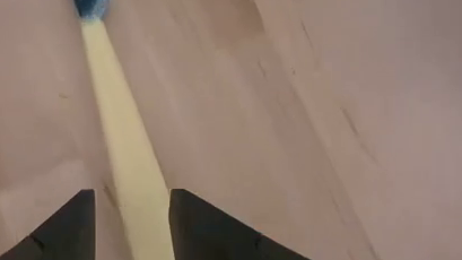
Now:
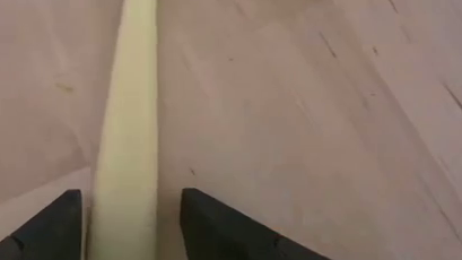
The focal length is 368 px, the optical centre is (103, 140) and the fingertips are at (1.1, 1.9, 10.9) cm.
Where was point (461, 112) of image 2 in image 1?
[349, 132]
